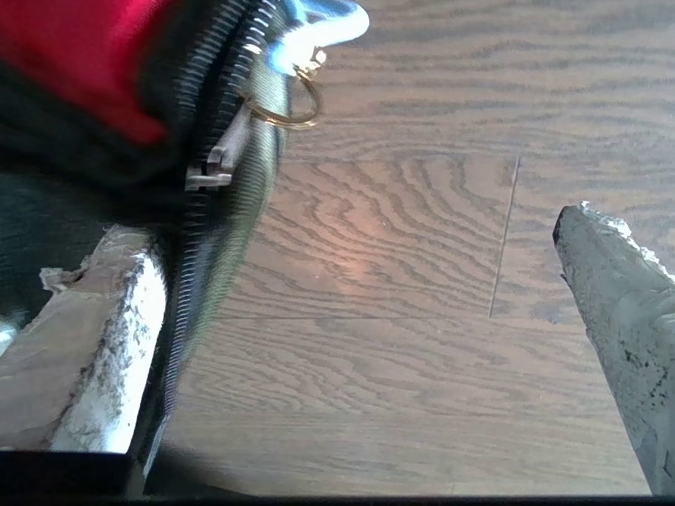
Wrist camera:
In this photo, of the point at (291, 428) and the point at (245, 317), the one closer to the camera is the point at (245, 317).
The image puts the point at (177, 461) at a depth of 50 cm.
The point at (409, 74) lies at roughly 23 cm from the camera.
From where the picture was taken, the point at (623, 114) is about 24 cm away.
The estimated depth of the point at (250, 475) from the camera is 52 cm.
